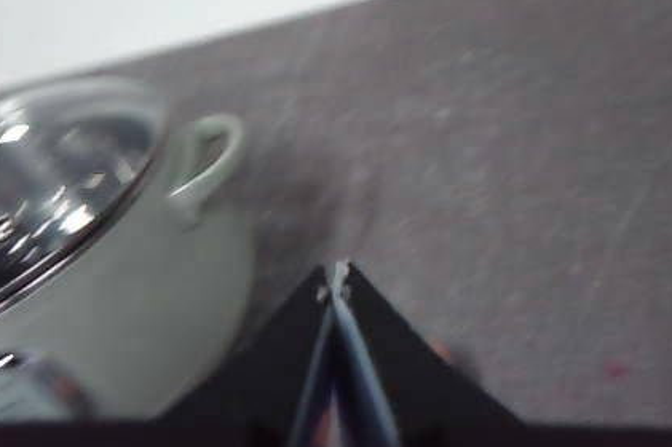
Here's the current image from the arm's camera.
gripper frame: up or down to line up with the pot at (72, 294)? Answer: Down.
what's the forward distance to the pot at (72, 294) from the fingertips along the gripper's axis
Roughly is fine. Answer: About 17 cm.
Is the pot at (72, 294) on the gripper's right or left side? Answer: Left.
